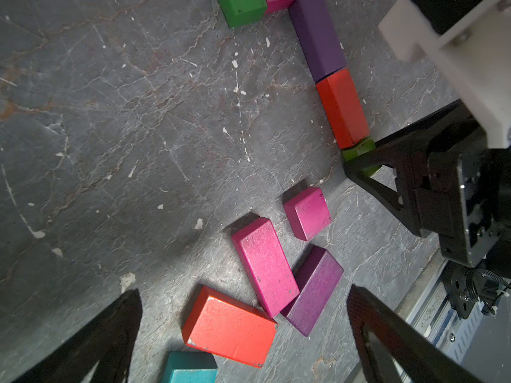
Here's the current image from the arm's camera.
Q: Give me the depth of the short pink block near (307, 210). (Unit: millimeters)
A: Approximately 170 millimeters.
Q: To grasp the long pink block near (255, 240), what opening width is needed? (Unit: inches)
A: Approximately 1.2 inches.
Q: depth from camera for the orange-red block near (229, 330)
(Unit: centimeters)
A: Approximately 14.1 centimeters.
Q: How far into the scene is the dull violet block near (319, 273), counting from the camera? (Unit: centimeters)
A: Approximately 17.6 centimeters.
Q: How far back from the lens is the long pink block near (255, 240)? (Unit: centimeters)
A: Approximately 15.1 centimeters.
